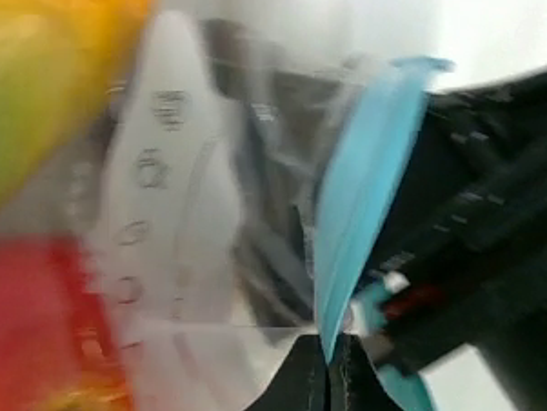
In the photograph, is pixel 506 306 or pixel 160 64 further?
pixel 160 64

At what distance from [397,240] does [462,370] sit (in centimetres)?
21.0

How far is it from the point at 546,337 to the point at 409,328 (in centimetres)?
3.2

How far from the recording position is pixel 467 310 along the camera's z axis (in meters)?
0.152

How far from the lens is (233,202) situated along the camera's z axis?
7.14 inches

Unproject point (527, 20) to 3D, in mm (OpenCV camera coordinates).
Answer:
(130, -94, 362)

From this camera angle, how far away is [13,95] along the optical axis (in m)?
0.178

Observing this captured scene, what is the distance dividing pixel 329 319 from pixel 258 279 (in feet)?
0.162

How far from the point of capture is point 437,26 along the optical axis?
31.7 cm

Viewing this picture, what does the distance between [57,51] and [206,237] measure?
0.059 m

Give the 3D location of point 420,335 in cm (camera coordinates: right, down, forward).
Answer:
(3.3, 2.9, 15.6)

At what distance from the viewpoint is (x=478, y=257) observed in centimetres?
15.3

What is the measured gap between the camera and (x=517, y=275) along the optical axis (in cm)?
14.8

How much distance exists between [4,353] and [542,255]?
0.127 meters

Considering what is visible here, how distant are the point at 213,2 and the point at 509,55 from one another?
174 mm

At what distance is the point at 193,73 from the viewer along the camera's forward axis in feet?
0.615

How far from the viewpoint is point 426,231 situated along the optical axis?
0.467 ft

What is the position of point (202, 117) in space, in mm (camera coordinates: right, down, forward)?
(-18, -22, 184)

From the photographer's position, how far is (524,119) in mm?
142
